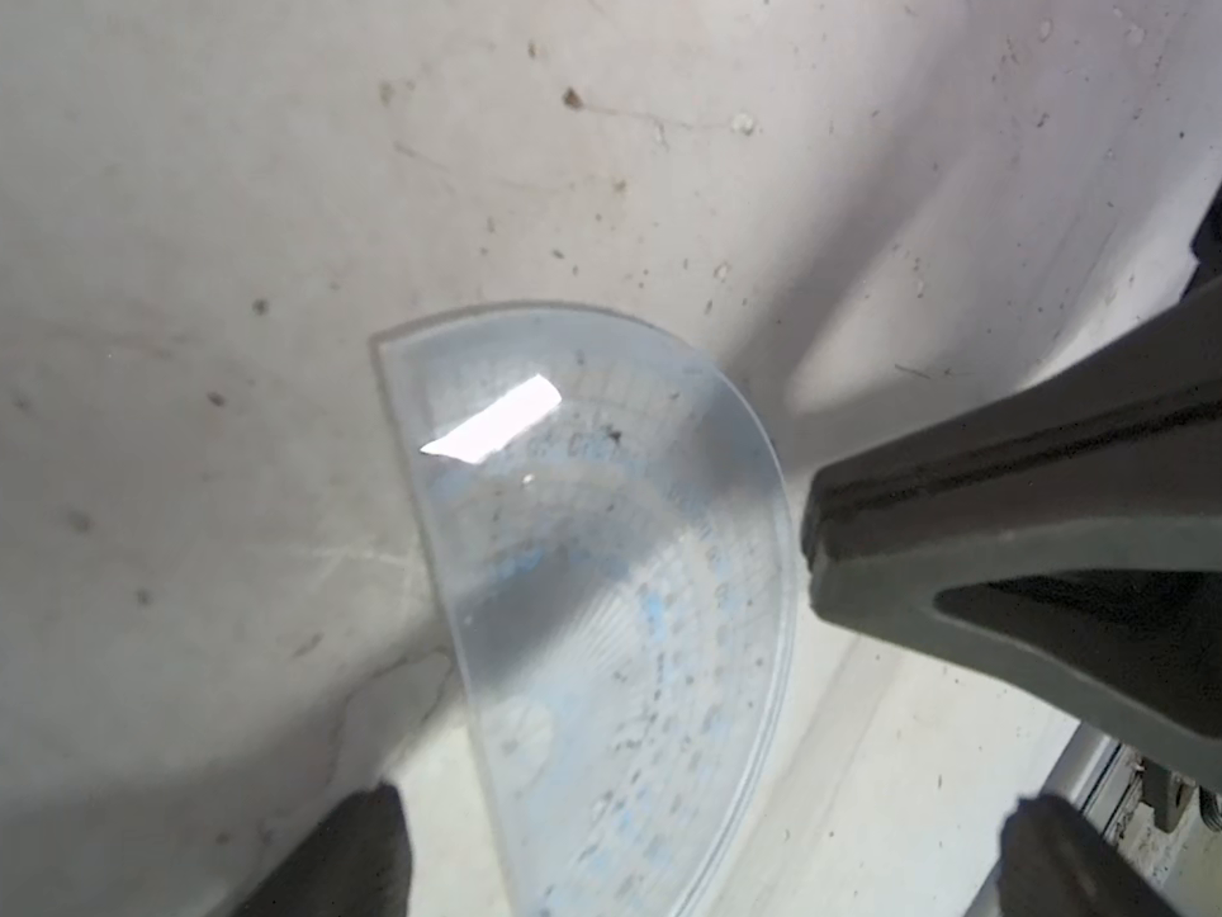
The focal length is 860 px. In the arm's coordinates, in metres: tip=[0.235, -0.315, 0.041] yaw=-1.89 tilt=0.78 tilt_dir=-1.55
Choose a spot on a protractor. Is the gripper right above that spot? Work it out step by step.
Protractor: at (606, 662)
Spot straight below the gripper: (573, 722)
Offset right in the image ≈ 0.006 m
Offset up in the image ≈ 0.006 m
Image right, in the arm's axes = (cos(yaw), sin(yaw)) = (cos(-1.89), sin(-1.89)) = (-0.314, -0.949)
Image up, in the arm's axes = (-sin(yaw), cos(yaw)) = (0.949, -0.314)
Move = offset right × image right + offset up × image up = 0.006 × (-0.314, -0.949) + 0.006 × (0.949, -0.314) = (0.004, -0.008) m
Target = tip + move = (0.235, -0.315) + (0.004, -0.008) = (0.239, -0.323) m
Distance to move = √(0.004² + (-0.008)²) = 0.009 m
Lined up (within 0.02 m)? 0.009 < 0.02, so yes
